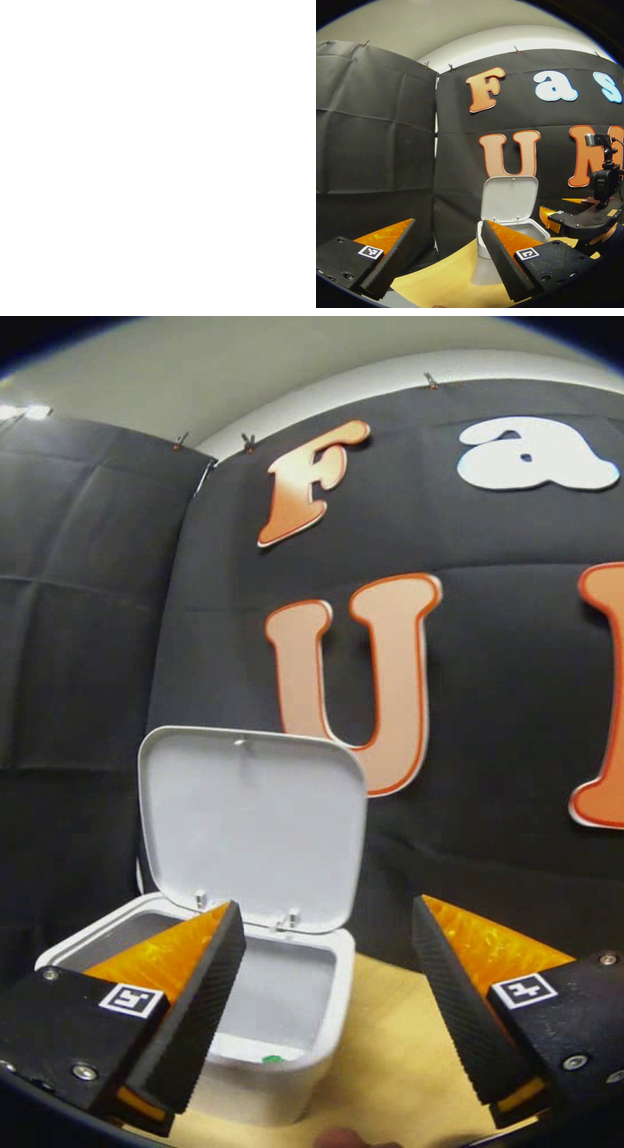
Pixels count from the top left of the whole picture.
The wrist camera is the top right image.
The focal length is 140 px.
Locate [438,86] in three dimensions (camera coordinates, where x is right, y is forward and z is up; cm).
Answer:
(-24.8, 101.7, 65.2)

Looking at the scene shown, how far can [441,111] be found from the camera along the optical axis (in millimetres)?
952

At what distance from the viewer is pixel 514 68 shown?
0.713 m

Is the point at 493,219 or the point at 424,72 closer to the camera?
the point at 493,219

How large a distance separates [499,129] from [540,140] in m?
0.244

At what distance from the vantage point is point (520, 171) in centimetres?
69.6

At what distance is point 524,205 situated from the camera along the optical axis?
484 millimetres

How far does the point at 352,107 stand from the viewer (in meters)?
0.428

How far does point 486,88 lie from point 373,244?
3.183 feet

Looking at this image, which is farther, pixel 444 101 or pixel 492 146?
pixel 444 101

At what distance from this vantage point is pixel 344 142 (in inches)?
15.78

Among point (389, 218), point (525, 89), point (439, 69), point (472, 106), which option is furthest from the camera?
point (439, 69)

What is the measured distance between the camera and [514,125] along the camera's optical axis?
71.2 cm

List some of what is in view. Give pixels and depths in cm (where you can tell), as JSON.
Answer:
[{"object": "light wooden table", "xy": [448, 283]}, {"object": "bin", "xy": [481, 247], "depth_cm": 33.2}]

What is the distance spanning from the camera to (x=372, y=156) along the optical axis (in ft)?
1.706

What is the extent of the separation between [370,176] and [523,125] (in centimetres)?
82.0

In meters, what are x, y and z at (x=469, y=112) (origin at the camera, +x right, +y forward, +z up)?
(0.005, 0.870, 0.309)

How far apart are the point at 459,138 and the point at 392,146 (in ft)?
1.380
